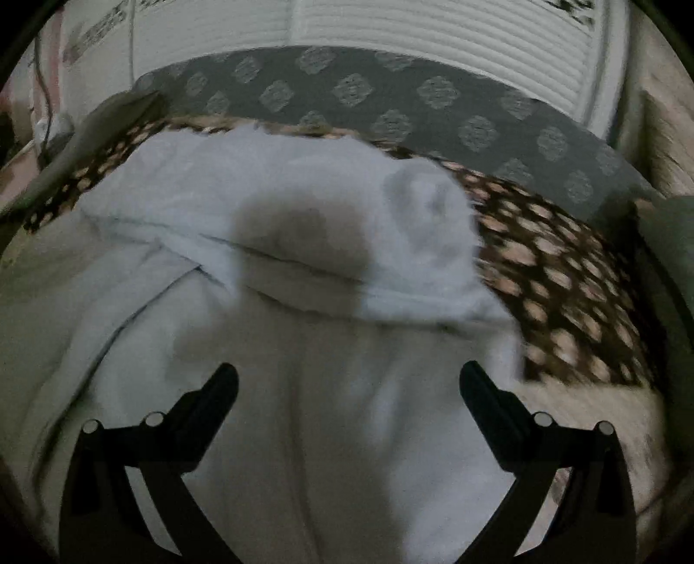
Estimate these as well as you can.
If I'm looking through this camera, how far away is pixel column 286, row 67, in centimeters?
roughly 45.8 cm
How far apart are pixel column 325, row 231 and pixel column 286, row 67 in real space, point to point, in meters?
roughly 0.548 m
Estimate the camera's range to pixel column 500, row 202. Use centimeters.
roughly 39.9 cm
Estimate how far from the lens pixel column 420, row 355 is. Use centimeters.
roughly 15.6 cm
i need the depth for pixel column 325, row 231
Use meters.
roughly 0.196 m
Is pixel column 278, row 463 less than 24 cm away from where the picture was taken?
yes
